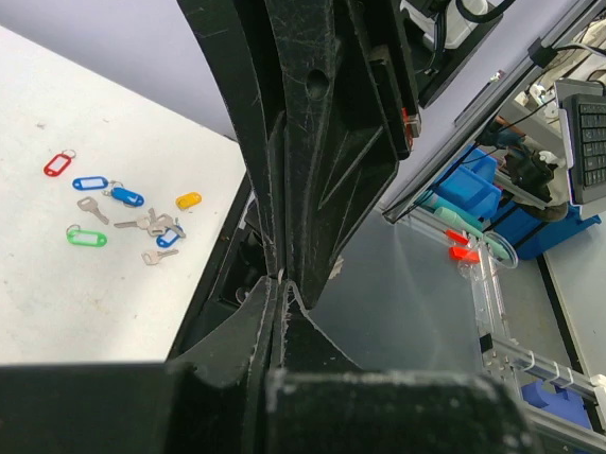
> Let me check the distance from the spot at [183, 32] to the spot at [334, 11]. Report lengths in inches. Roughly is fine.
Straight line: 27 inches.
> depth of the spot at [334, 11]
Report lengths in inches. Roughly is fine.
The camera is 6 inches from the spot at [334, 11].
> Please estimate how far the spot at [217, 40] lies from the spot at [200, 189]. Report lengths in inches. Roughly is fine.
Looks like 23 inches.
> how far away is the spot at [217, 40] from the camera in this shot
Report lengths in inches. Roughly is fine.
It's 6 inches away.
